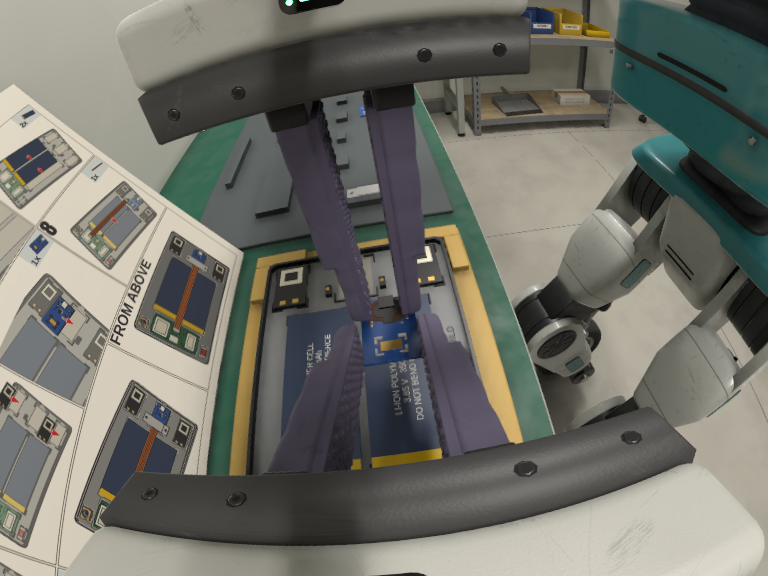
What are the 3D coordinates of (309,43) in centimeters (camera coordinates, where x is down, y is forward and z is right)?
(-7.1, 9.4, -2.2)

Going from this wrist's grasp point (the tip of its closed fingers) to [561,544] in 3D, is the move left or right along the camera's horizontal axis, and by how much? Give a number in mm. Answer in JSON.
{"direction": "right", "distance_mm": 23}

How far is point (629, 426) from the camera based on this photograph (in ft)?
0.217

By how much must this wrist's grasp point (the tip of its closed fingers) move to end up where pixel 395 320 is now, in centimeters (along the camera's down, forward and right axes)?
(-1.0, 1.3, 0.3)

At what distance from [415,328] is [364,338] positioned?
0.096ft

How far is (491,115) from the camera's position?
76.06 inches

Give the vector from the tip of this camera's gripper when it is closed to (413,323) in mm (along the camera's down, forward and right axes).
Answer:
(-8, 10, 13)

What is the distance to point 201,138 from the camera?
2.100ft

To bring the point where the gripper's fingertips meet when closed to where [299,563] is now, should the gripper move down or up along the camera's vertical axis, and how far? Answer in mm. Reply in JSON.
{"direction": "down", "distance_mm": 16}

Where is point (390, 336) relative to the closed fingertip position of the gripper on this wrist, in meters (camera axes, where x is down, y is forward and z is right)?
(-0.001, 0.007, 0.000)

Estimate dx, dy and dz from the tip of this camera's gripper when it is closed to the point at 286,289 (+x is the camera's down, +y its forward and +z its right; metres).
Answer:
(-0.027, 0.106, -0.085)

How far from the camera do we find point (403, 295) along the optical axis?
0.656ft

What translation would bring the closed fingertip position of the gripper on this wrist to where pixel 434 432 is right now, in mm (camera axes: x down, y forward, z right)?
(59, 11, 27)

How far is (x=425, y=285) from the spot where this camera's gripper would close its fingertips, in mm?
100

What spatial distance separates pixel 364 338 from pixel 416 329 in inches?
1.17

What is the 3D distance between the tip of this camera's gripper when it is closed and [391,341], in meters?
0.005

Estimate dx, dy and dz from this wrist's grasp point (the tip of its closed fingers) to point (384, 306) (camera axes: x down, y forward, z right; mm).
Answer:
(-17, 18, -3)

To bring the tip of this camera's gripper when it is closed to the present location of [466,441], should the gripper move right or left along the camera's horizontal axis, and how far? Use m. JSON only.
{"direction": "right", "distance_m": 0.018}

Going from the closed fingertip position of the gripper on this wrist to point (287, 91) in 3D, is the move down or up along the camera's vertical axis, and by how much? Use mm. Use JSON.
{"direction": "up", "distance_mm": 89}

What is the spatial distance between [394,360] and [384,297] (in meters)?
0.043
